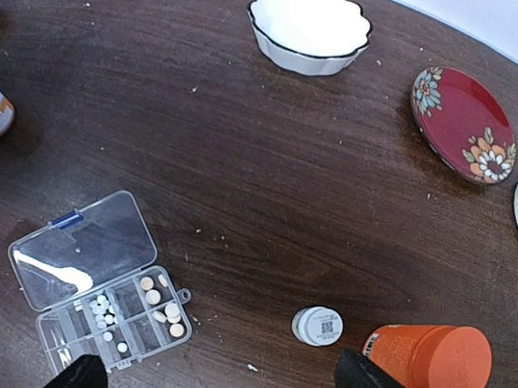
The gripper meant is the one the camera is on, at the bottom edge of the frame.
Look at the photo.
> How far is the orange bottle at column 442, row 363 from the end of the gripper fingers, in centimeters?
13.8 centimeters.
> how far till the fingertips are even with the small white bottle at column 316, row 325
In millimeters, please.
90 millimeters.
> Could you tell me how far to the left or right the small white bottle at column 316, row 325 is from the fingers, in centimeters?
Right: 6.7 centimeters.
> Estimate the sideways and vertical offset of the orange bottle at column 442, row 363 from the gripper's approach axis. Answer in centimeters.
Right: 12.5 centimeters, down: 5.1 centimeters.
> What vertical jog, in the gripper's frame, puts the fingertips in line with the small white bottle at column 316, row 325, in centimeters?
Down: 7.2 centimeters.
